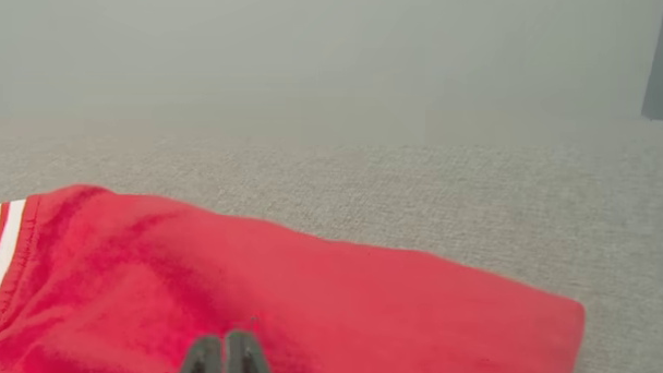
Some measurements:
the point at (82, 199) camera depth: 20.8 centimetres.
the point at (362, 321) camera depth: 13.5 centimetres.
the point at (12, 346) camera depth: 14.0 centimetres.
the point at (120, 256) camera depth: 17.4 centimetres.
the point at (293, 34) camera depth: 67.5 centimetres.
